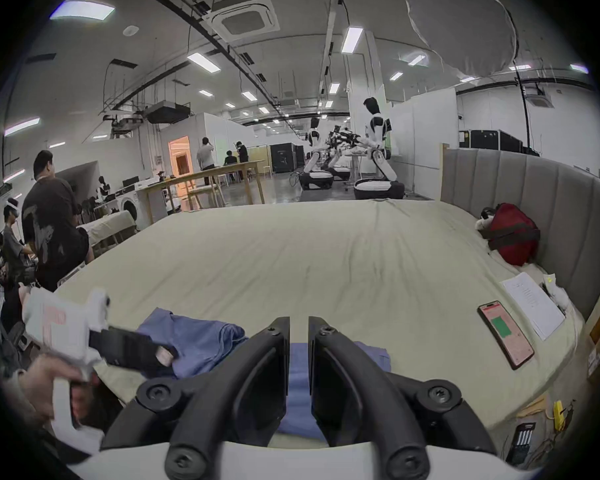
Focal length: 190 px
The distance from the camera to the spot at pixel [148, 211] is 2.11 meters.
Between the spot at pixel [363, 93] and the spot at pixel [412, 343], the nearer to the camera turns out to be the spot at pixel [412, 343].
The camera is separated from the spot at pixel [370, 303] by 0.33 meters.
